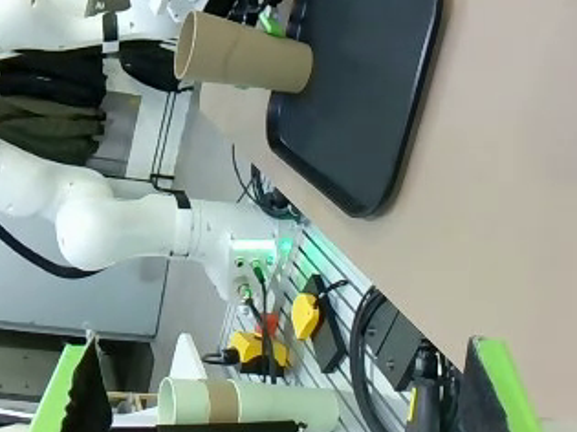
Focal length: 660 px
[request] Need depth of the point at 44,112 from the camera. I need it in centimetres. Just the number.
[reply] 394.7
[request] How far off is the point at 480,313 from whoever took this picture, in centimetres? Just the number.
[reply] 49.1
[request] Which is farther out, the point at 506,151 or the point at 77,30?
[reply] point at 77,30
